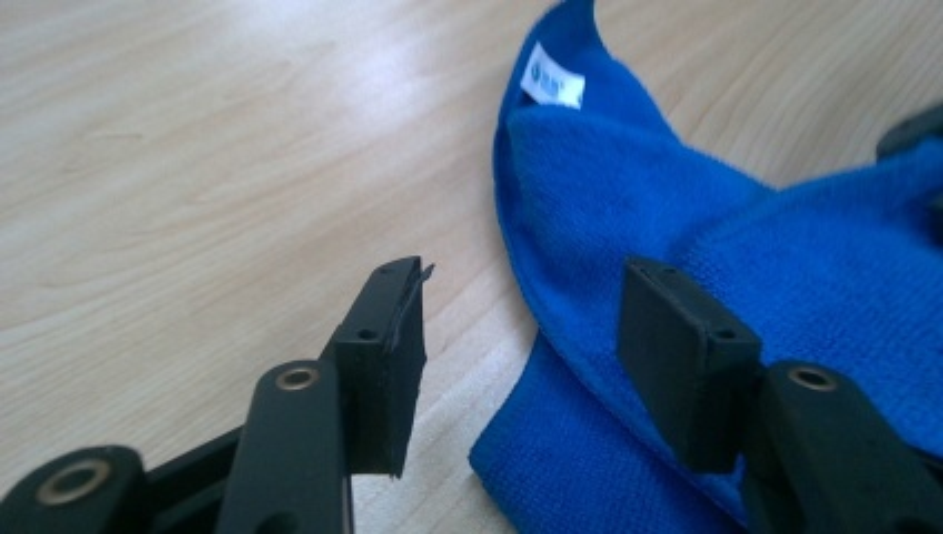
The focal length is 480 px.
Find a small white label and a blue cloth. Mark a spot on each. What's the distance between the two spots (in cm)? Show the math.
Small white label: pixel (552, 83), depth ≈ 19.8 cm
Blue cloth: pixel (812, 254), depth ≈ 11.7 cm
Gap across the image ≈ 8.8 cm
Depth gap = 19.8 - 11.7 = 8.1 cm
Distance = sqrt(gap across the image^2 + depth gap^2) = sqrt(8.8^2 + 8.1^2) = 12.0 cm
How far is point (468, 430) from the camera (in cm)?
14.1
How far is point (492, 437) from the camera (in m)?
0.122
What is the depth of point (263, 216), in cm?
18.2
